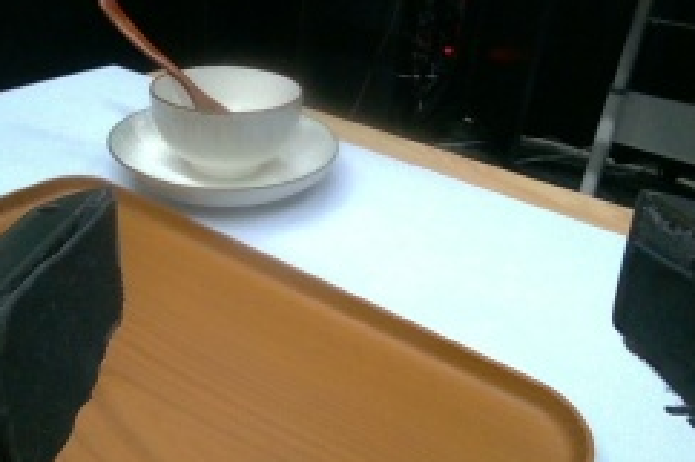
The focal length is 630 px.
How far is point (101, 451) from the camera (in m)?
0.258
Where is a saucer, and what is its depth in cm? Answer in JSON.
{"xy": [165, 173], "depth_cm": 47.3}
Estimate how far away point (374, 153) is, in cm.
55.8
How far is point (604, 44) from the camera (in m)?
1.734
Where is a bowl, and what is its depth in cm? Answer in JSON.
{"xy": [234, 142], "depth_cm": 43.5}
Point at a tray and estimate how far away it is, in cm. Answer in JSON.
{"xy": [288, 417], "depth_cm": 28.1}
